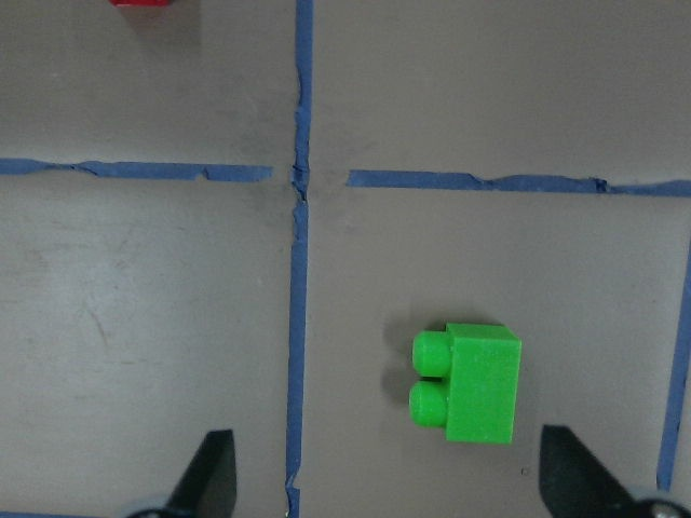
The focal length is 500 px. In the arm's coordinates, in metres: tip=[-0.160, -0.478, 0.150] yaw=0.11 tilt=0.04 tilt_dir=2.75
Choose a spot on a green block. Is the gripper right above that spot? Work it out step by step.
Green block: at (469, 362)
Spot straight below the gripper: (377, 328)
Offset right in the image: about 0.050 m
Offset up in the image: about -0.012 m
Image right, in the arm's axes = (cos(yaw), sin(yaw)) = (cos(0.11), sin(0.11)) = (0.994, 0.110)
Image up, in the arm's axes = (-sin(yaw), cos(yaw)) = (-0.110, 0.994)
Move = offset right * image right + offset up * image up = 0.050 * (0.994, 0.110) + (-0.012) * (-0.110, 0.994) = (0.051, -0.006) m
Target = tip + move = (-0.160, -0.478) + (0.051, -0.006) = (-0.109, -0.484) m
Distance to move = sqrt(0.051^2 + (-0.006)^2) = 0.051 m
Lined up (within 0.02 m)? 0.051 >= 0.02, so no
